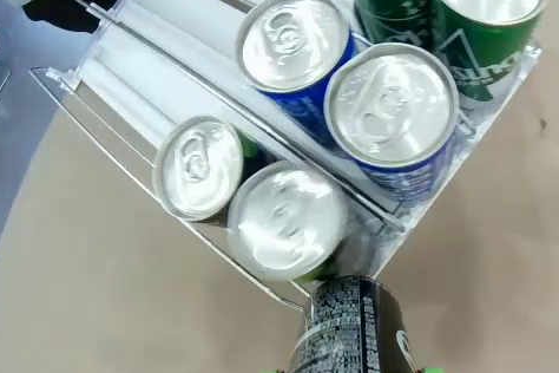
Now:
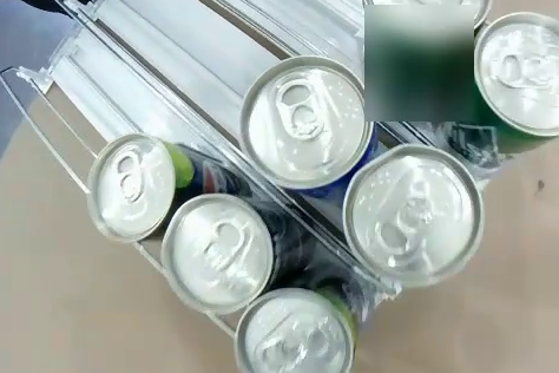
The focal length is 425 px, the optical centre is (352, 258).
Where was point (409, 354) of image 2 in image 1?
[430, 303]
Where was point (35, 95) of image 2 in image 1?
[66, 92]
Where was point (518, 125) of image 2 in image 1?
[479, 19]
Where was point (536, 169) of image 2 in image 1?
[535, 109]
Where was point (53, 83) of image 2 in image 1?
[81, 82]
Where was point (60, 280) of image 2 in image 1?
[91, 262]
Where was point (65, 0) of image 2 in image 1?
[88, 7]
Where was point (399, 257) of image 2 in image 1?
[381, 143]
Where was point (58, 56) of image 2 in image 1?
[84, 58]
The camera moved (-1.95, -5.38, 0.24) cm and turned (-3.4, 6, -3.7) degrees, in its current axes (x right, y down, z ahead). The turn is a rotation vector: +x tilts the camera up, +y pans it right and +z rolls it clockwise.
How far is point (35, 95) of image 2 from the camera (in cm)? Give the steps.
In image 1: (66, 92)
Lens distortion: too large to triangulate
Estimated depth ≈ 30.9 cm
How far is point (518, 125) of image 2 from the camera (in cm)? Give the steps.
In image 1: (479, 19)
Lens distortion: too large to triangulate
Estimated depth ≈ 14.7 cm
